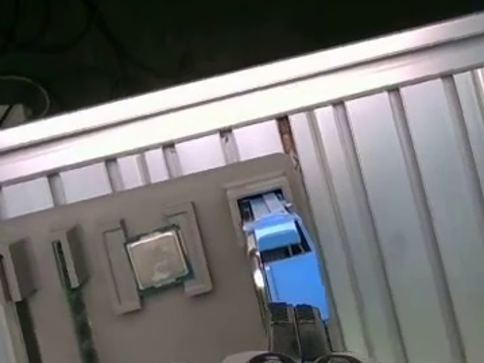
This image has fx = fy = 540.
[INFO] Distance (the flat grey plastic tray near (194, 331), the small square silver processor chip near (155, 259)): 5.6 centimetres
[INFO] the disk near (286, 242) vs the small square silver processor chip near (155, 259) closest: the disk
[INFO] the small square silver processor chip near (155, 259)_width: 3.4 centimetres
